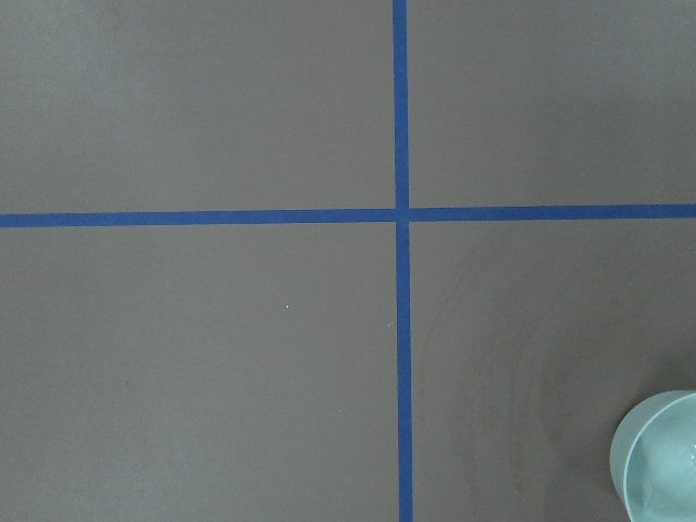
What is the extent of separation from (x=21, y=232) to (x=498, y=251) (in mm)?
360

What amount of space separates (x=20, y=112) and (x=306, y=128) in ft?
0.724

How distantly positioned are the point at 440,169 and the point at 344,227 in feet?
0.274

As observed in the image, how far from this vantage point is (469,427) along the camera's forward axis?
0.370 meters

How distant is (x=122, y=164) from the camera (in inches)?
15.03

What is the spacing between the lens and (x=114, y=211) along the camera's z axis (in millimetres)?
382

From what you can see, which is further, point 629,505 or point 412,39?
point 412,39

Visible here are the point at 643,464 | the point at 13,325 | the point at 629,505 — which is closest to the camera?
the point at 629,505

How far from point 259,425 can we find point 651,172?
34.4 cm

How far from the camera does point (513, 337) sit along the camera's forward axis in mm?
370

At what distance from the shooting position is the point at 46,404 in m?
0.382

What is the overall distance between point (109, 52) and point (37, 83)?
60 mm

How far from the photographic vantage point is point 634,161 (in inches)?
14.50

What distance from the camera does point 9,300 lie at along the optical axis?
0.384 meters

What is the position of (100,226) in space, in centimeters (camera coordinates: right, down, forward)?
(-18.7, -2.8, 38.2)

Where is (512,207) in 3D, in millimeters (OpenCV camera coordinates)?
(121, -41, 371)

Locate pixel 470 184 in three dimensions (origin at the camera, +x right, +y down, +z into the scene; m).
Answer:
(0.090, -0.058, 0.372)

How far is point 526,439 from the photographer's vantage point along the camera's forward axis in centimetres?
36.9

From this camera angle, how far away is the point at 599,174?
369 millimetres

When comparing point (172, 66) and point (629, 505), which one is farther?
point (172, 66)

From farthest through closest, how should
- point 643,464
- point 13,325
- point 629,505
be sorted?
1. point 13,325
2. point 643,464
3. point 629,505

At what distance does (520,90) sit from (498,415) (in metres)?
0.240
